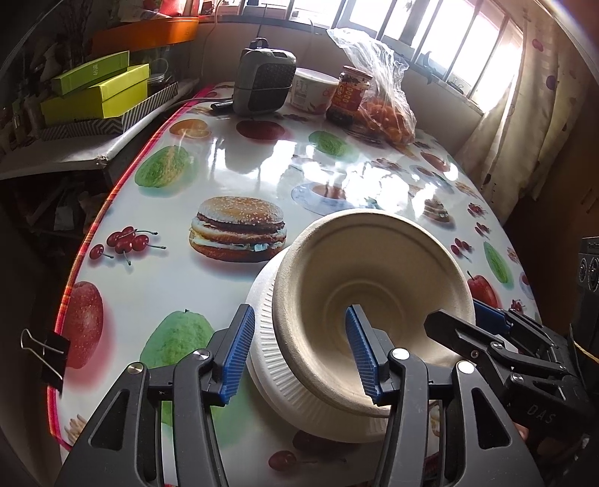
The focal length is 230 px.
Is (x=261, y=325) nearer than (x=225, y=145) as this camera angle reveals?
Yes

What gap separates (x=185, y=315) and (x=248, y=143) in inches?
10.24

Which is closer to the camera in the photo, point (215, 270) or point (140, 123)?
point (215, 270)

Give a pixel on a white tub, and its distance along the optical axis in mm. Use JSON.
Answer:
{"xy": [313, 90], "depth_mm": 403}

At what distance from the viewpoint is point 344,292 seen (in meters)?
0.167

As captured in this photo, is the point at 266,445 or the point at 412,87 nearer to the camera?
the point at 266,445

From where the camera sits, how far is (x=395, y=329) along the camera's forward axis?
0.521 ft

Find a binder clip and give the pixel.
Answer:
(47, 348)

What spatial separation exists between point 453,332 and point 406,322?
5.4 cm

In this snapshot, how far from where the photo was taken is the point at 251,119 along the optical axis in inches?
14.37

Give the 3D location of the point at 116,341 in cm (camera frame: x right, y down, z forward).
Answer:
(-14.1, 7.0, 12.8)

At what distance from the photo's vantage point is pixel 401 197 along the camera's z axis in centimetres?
32.5

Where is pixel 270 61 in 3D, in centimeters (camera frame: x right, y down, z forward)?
(-4.5, -30.9, 27.9)

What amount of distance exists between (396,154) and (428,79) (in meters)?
0.437

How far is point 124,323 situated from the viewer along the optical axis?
0.138 metres

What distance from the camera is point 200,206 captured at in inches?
8.73

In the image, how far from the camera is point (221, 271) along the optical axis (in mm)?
189

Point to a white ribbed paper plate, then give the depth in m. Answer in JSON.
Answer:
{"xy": [262, 337], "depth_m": 0.148}

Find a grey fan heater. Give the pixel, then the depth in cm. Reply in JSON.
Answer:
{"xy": [264, 81], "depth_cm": 30.8}

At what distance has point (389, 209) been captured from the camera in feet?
0.973

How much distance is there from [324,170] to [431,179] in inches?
10.49

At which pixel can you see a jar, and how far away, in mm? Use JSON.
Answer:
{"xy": [350, 94], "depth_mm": 379}
